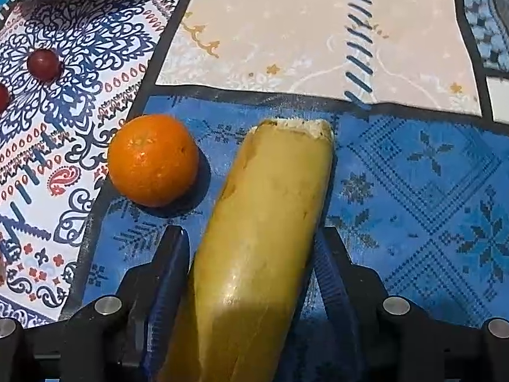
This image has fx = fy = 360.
Q: Does the orange seen at (153, 158) come in wider than 3 in? Return a boolean.
A: false
Q: Which way must the orange seen at (153, 158) move to be centred horizontally in the photo, right or left?
A: right
